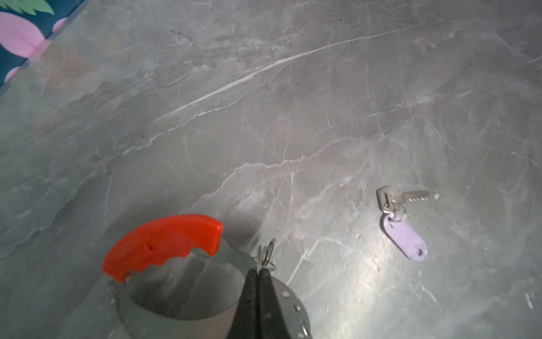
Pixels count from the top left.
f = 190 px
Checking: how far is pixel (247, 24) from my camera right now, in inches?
9.4
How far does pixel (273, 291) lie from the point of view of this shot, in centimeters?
7.7
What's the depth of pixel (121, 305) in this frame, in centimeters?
17.9
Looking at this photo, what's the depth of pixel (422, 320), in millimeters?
174
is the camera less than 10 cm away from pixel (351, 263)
nope
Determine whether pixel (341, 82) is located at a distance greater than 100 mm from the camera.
yep
